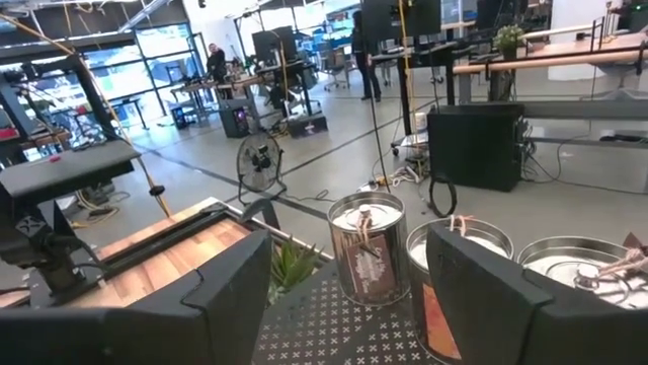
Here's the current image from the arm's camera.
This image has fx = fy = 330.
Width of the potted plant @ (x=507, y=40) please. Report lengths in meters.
0.161 meters
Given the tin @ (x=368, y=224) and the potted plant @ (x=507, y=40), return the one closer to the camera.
the tin
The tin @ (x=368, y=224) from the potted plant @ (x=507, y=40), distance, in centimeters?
243.5 centimeters
